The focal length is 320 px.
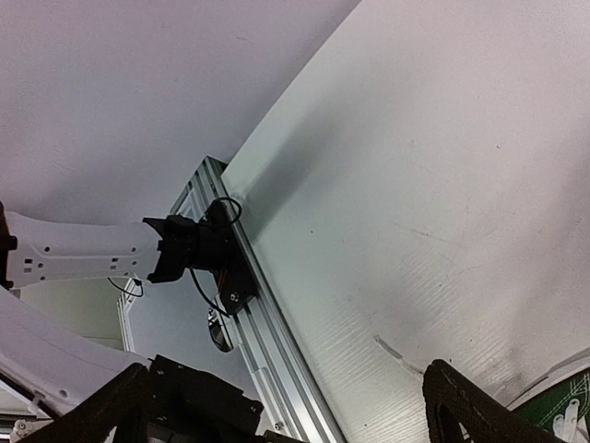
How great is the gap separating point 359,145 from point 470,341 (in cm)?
26.2

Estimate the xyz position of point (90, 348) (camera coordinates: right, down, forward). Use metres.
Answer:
(-0.127, 0.081, 0.167)

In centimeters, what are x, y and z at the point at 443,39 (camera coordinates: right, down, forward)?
(19.6, -23.1, 32.2)

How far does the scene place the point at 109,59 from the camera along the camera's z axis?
37.8cm

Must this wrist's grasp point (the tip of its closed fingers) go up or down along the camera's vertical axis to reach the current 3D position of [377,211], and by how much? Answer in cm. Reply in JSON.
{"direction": "up", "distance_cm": 6.3}

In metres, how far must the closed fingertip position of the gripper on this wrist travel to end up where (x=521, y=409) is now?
0.23

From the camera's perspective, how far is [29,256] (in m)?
0.23

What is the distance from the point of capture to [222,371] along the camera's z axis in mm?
464

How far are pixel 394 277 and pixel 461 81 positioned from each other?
23.5 cm

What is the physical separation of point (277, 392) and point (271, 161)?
343mm

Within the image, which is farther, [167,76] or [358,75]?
[167,76]

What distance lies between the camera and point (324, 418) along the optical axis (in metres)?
0.33

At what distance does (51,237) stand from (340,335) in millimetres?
328

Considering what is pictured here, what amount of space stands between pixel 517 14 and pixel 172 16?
18.07 inches

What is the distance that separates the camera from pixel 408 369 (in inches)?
11.20

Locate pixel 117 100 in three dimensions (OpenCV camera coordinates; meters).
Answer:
(-0.272, -0.194, 0.431)

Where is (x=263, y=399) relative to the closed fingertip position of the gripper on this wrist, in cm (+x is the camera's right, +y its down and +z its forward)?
(-3.6, 18.9, 29.2)

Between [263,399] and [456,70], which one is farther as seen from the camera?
[263,399]

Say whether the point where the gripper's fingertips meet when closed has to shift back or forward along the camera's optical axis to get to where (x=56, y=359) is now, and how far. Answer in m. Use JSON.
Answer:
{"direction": "forward", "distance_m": 0.050}

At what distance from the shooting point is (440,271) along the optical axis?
28.7 cm

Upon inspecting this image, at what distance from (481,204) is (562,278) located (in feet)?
0.35

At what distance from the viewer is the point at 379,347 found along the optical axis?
0.31 metres

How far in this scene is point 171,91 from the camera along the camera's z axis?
0.46 metres

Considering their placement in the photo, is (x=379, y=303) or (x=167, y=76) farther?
(x=167, y=76)

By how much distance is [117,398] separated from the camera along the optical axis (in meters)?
0.07

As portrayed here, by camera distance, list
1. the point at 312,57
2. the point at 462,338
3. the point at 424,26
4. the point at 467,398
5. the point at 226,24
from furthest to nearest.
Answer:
the point at 312,57, the point at 226,24, the point at 424,26, the point at 462,338, the point at 467,398

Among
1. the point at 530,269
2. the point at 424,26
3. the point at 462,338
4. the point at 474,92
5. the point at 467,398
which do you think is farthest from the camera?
the point at 424,26
